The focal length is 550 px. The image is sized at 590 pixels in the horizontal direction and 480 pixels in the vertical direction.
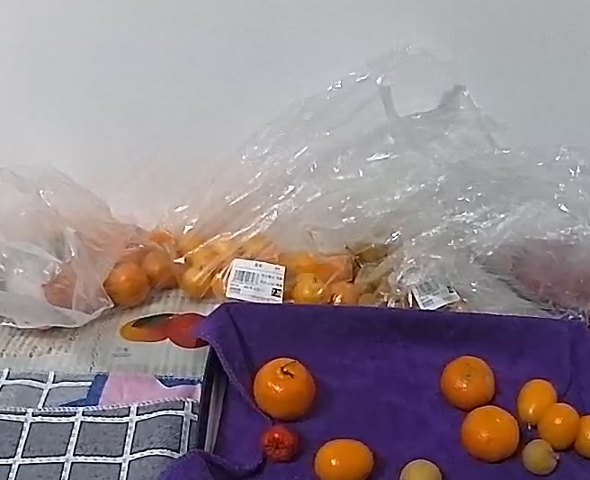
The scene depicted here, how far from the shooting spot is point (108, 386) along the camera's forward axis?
39.9 cm

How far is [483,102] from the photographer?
1.769ft

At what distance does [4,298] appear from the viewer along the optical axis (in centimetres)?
37.0

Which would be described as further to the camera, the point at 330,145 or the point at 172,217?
the point at 172,217

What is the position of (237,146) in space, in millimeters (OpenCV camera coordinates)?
(-57, -95, 551)

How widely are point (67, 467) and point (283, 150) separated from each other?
30.7 cm

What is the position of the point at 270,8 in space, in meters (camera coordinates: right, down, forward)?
(-0.027, -0.222, 0.494)

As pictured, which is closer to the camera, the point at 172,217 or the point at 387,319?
the point at 387,319

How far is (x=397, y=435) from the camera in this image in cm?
36.3

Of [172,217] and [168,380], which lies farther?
[172,217]

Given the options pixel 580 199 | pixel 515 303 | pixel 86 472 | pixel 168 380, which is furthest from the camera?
pixel 515 303

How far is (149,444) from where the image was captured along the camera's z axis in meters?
0.343

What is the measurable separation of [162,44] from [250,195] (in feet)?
0.580

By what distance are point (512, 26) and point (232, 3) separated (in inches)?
10.61

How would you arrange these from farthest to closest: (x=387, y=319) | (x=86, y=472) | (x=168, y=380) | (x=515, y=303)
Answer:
(x=515, y=303) > (x=387, y=319) > (x=168, y=380) > (x=86, y=472)

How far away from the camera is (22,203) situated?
367 millimetres

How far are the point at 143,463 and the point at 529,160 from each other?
0.365m

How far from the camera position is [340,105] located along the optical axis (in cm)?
45.3

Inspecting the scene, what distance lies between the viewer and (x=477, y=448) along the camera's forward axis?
0.337m

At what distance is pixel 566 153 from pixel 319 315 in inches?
9.39

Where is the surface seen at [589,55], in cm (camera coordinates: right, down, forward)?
(30.1, -21.6, 51.4)

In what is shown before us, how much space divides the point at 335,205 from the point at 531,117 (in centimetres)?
23.7

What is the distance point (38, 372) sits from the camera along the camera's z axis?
41.0 cm
